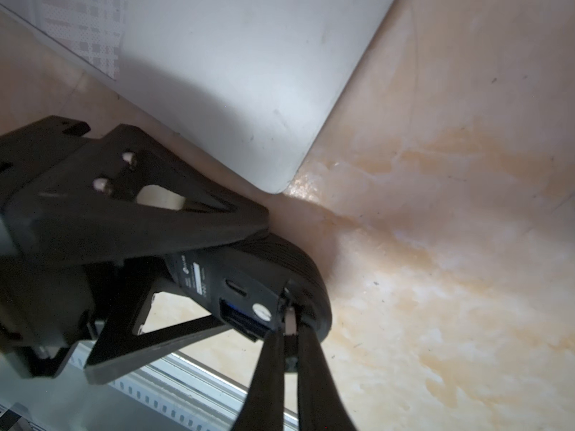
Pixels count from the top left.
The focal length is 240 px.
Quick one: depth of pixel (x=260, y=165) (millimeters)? Around 104 millimeters.
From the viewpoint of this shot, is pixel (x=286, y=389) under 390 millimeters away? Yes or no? yes
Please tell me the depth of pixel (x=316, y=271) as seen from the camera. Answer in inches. Pixel (x=316, y=271) sits about 4.5 inches away.
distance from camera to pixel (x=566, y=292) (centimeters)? Roughly 10.3 centimeters from the viewpoint.
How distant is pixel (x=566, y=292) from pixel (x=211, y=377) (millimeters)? Around 242 millimeters, point to point.
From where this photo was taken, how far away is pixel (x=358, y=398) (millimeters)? It's roughly 177 millimeters from the lens.
